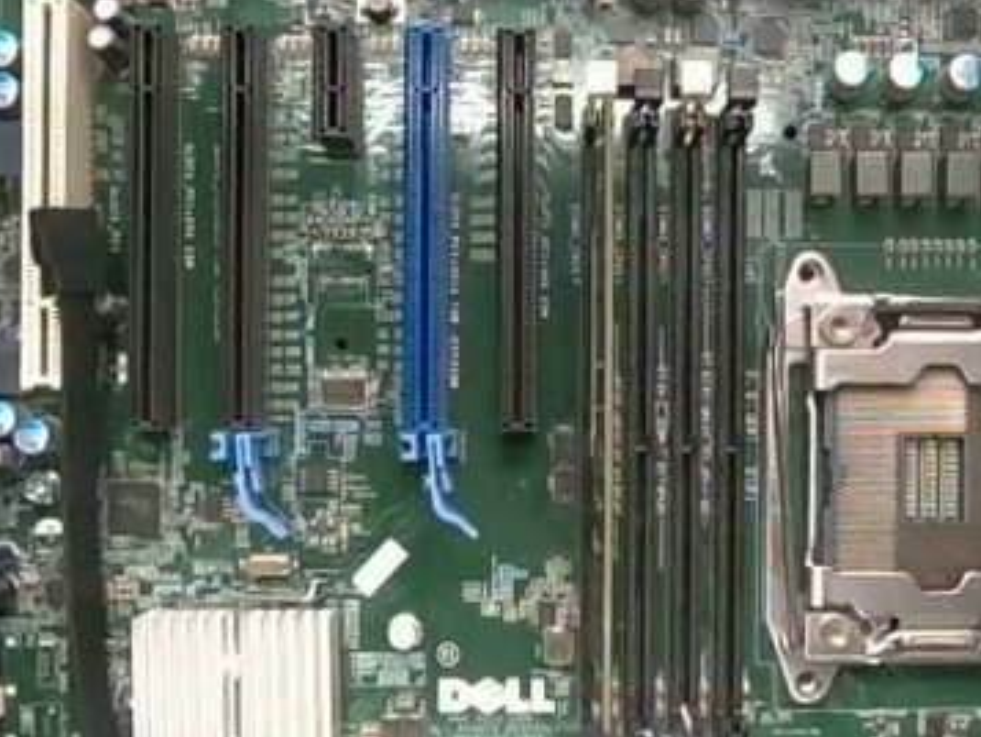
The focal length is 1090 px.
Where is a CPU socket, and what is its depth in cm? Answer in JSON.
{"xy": [932, 474], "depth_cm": 24.7}
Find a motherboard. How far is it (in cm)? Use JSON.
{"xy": [619, 350], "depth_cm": 24.6}
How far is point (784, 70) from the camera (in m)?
0.248
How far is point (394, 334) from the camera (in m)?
0.246
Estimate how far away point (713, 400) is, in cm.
24.6
